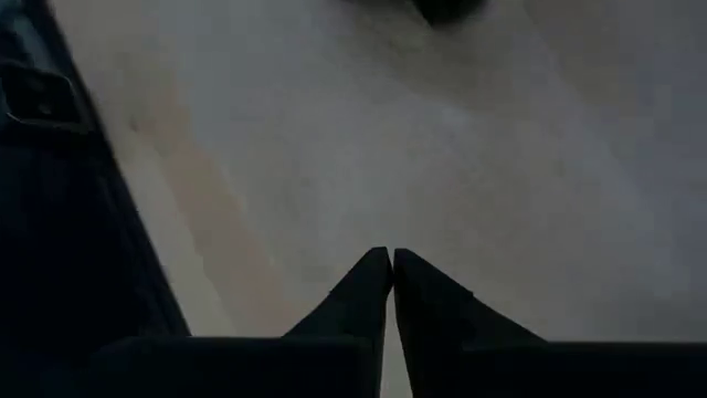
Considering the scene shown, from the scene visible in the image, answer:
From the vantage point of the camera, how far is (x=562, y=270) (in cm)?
15.3

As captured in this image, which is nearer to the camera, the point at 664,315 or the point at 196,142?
the point at 664,315

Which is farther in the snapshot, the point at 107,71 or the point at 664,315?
the point at 107,71

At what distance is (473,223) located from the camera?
0.164 meters

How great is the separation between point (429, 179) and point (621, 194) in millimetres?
78

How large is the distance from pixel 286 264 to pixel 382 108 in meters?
0.096

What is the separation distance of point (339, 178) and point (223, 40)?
106mm

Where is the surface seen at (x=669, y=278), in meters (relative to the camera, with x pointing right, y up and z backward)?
(0.125, -0.031, -0.141)

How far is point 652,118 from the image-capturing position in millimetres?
142

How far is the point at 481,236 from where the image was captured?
0.163 meters

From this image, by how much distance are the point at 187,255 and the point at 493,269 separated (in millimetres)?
170

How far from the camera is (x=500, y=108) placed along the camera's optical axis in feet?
0.525

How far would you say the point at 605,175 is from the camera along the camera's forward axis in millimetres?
147

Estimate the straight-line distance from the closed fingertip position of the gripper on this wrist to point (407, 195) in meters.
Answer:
0.069

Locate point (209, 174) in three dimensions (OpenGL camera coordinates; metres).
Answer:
(-0.084, 0.015, -0.207)

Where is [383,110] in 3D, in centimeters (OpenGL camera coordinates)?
(1.4, 4.4, -17.6)

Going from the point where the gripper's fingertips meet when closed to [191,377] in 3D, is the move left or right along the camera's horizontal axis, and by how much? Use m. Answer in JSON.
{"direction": "left", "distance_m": 0.026}

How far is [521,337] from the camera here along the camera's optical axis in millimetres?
57

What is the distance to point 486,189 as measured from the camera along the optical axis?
16.2 cm

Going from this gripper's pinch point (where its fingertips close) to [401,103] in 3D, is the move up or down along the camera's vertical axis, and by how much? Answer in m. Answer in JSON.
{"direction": "up", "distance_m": 0.065}

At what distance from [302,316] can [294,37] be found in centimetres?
14.9

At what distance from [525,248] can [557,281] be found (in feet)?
0.062

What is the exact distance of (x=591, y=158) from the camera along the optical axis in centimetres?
14.9

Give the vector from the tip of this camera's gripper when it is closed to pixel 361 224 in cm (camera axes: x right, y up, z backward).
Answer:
(-0.7, 0.6, -7.1)

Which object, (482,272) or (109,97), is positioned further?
(109,97)
